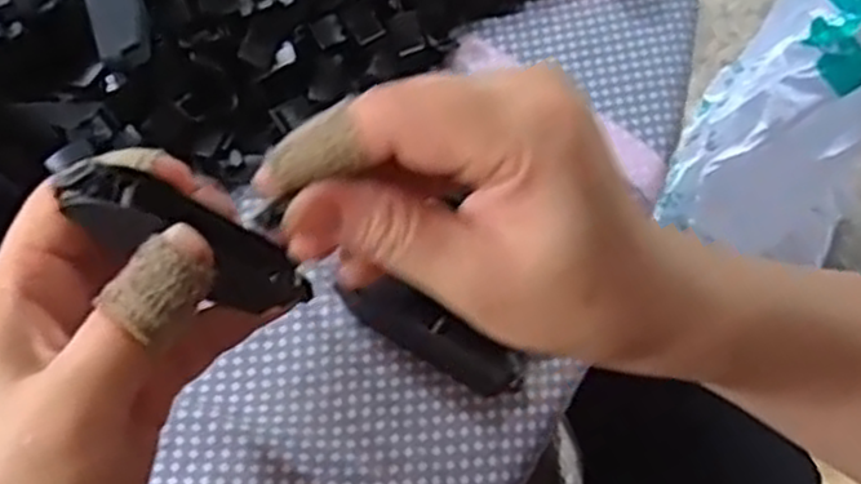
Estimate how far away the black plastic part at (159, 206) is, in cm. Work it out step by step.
Edge pixels: (58, 173), (306, 302)
Actual span ≈ 7.6 cm
Span in pixels = √((306 - 58)² + (302 - 173)²) = 280 px
Focal length ≈ 930 px
Depth = focal length × actual span / span in pixels = 930 × 7.6 / 280 = 25.2 cm
